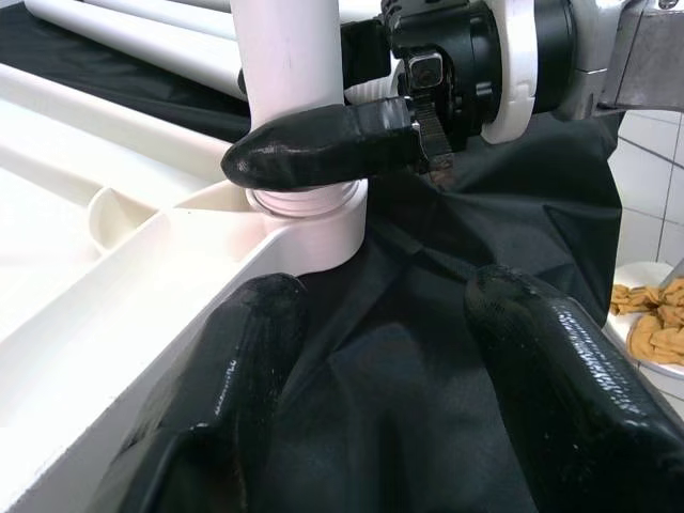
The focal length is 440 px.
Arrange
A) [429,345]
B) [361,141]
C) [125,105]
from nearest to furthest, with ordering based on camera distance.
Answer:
[361,141] < [429,345] < [125,105]

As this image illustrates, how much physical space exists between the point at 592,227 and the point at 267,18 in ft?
0.578

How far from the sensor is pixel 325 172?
13.8cm

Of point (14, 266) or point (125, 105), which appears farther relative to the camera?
point (125, 105)

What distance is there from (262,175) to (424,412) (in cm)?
9.8

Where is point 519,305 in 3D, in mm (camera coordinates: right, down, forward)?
(31, 9, 76)

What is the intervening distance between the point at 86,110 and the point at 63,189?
0.044m

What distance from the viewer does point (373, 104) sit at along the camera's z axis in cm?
13.7

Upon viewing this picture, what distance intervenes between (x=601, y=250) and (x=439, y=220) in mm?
81

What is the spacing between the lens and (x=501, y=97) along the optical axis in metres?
0.147

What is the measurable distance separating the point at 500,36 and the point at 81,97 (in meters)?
0.200

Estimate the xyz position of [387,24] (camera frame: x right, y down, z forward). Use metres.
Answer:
(0.015, -0.084, 0.157)

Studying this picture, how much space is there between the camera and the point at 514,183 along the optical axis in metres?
0.219

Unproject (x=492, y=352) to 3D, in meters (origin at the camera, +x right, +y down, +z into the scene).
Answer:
(0.029, 0.019, 0.086)

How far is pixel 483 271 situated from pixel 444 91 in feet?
0.263

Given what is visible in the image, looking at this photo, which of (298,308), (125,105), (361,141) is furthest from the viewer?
(125,105)

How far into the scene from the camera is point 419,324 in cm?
17.9

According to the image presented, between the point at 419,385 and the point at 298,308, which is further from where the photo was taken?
the point at 419,385

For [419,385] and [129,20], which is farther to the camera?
[129,20]

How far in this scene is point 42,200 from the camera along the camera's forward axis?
0.205 meters

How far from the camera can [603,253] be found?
0.212m

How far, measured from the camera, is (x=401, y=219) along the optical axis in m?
0.216

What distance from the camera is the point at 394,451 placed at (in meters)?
0.144
